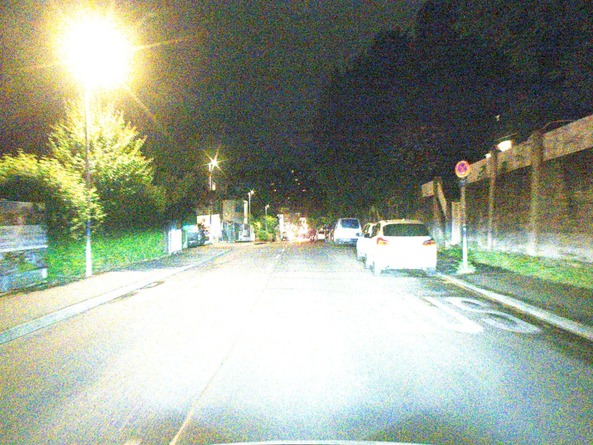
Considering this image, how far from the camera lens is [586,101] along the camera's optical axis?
2069 cm

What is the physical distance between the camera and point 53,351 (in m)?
7.54

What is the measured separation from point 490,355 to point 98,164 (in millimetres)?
14193

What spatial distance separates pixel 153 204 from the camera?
77.1 ft

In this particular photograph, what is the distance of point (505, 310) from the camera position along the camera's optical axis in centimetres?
1030

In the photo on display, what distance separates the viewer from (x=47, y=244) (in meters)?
14.6

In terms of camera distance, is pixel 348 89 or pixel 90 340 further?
pixel 348 89

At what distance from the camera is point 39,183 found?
14.6m

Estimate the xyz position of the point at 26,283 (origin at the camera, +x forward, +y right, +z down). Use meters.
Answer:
(13.74, -6.19, 1.33)

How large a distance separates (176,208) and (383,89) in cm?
1712

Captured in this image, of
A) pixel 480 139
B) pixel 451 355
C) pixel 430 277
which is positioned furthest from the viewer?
pixel 480 139

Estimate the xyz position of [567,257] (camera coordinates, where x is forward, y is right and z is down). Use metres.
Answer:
(13.43, 6.09, 0.76)

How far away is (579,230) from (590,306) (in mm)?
3906

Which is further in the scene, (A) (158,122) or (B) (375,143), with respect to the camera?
(B) (375,143)

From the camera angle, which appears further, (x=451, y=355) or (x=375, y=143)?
(x=375, y=143)

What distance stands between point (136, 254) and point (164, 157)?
7.38 meters

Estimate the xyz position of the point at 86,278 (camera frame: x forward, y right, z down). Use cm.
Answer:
(1573, -551, 140)

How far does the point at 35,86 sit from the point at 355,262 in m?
15.1

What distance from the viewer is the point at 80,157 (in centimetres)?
1780

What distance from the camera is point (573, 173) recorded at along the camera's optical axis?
1319 centimetres

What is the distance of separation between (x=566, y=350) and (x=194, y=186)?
27.4m

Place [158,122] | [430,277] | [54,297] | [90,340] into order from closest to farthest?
[90,340] < [54,297] < [430,277] < [158,122]

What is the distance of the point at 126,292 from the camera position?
14.1 m
